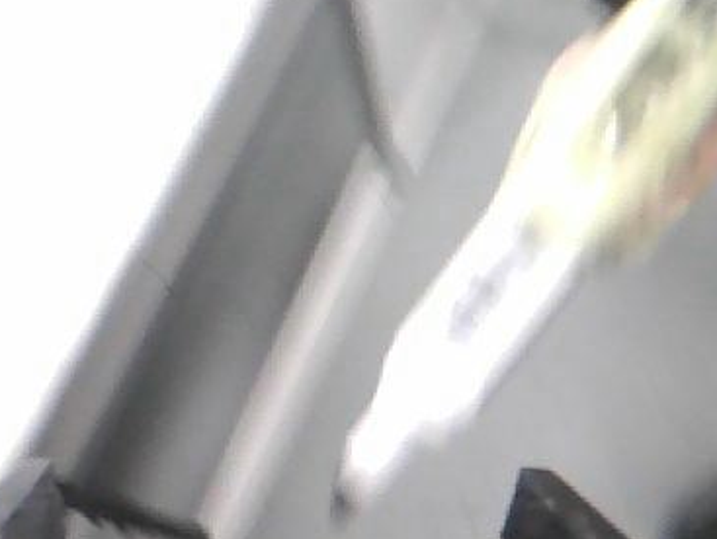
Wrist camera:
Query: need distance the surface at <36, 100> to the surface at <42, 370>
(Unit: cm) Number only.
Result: 8.1
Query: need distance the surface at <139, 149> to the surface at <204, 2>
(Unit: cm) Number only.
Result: 5.5
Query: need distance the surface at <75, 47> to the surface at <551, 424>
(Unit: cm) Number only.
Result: 78.0
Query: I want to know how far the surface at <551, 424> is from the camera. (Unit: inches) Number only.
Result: 38.8
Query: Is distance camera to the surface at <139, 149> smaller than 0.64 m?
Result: yes
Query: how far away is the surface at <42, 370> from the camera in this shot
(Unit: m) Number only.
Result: 0.279
